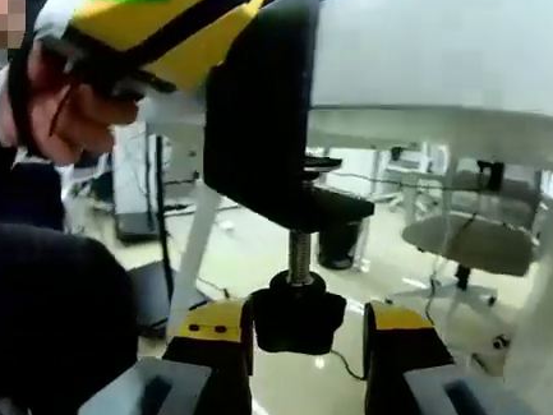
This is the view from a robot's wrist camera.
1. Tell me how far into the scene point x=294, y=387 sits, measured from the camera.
26.8 in
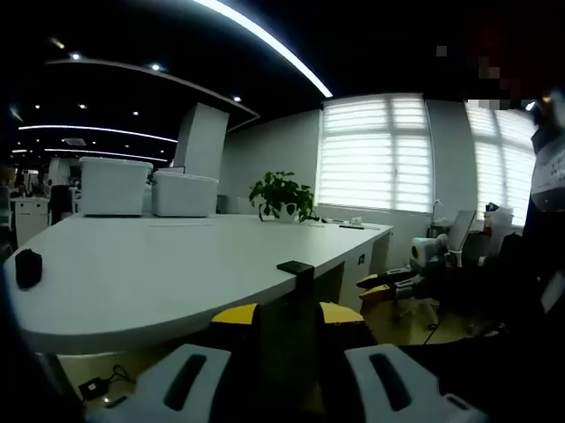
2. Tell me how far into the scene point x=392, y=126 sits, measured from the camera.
84.9 in
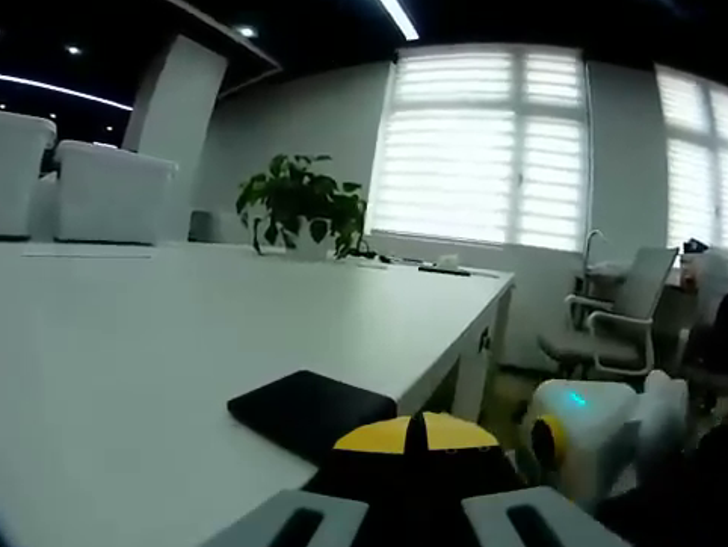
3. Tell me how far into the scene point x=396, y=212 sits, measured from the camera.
101.5 in
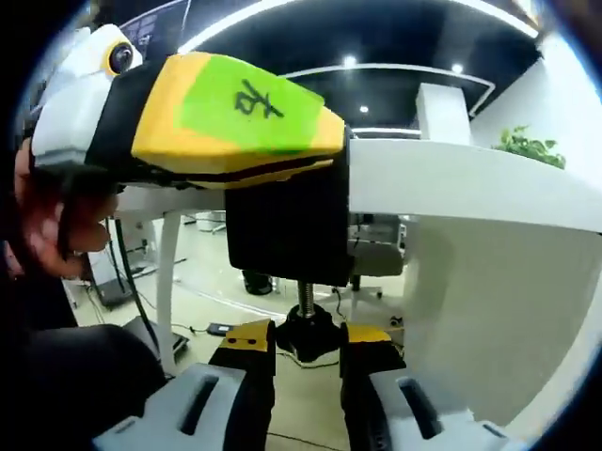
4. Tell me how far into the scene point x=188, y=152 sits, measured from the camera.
1.2 in
